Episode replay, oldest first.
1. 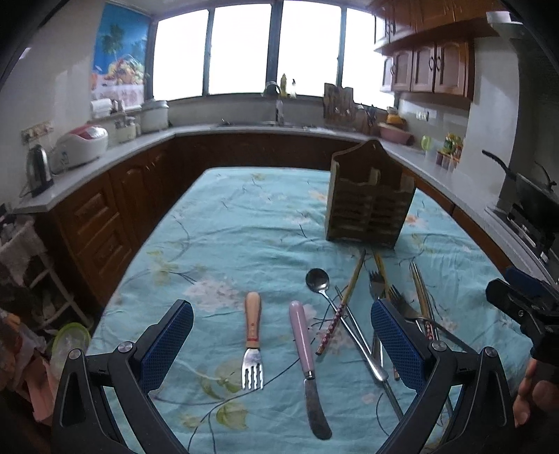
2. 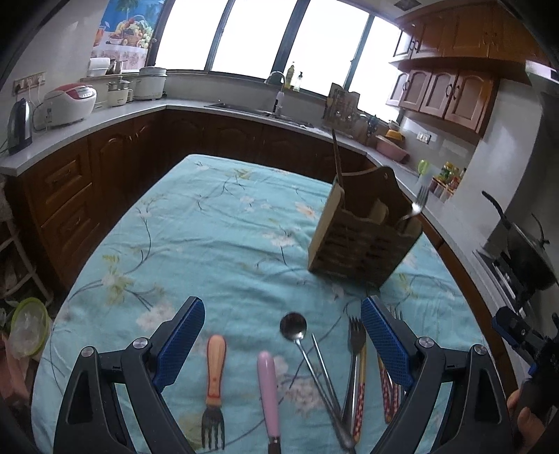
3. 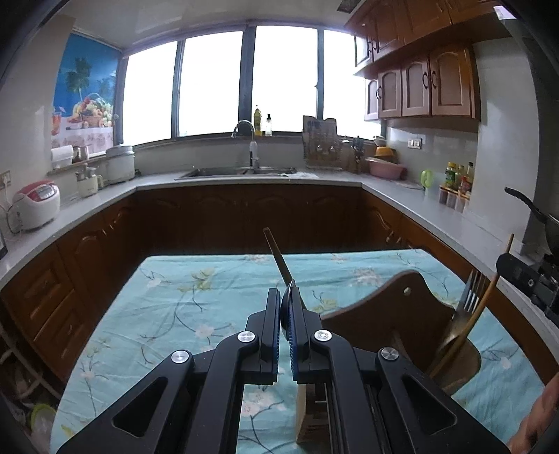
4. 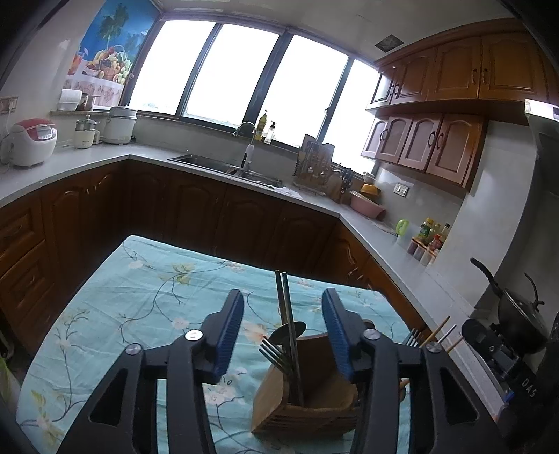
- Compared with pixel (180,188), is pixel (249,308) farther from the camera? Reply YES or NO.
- NO
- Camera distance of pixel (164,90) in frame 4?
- Looks like 49.4 inches.
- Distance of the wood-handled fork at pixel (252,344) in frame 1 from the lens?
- Maybe 6.5 inches.
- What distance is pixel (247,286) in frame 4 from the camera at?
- That's 17.3 inches.
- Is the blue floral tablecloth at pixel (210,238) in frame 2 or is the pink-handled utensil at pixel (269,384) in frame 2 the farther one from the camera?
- the blue floral tablecloth
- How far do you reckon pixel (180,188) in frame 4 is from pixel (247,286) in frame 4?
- I get 33.8 inches.
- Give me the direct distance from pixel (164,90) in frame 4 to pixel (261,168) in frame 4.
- It's about 41.4 inches.
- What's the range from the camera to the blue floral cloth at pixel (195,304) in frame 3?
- Maybe 11.9 inches.
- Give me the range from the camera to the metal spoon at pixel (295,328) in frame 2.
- I'd say 8.7 inches.
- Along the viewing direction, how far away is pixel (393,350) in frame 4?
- The camera is 2.6 inches from pixel (393,350) in frame 4.
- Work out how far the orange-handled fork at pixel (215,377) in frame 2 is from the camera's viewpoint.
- 6.0 inches or so.
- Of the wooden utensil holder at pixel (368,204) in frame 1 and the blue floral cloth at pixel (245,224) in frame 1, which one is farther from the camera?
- The blue floral cloth is the farther one.
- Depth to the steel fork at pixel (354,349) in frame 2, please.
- It's roughly 8.5 inches from the lens.
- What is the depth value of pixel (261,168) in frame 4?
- Depth: 60.9 inches.
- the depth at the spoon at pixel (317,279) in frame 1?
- 9.2 inches.
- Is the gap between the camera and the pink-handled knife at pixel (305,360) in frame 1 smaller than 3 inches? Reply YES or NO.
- NO
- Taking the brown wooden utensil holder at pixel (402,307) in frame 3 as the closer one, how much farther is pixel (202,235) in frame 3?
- Approximately 41.0 inches.
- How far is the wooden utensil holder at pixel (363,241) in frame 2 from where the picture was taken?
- The wooden utensil holder at pixel (363,241) in frame 2 sits about 10.8 inches away.
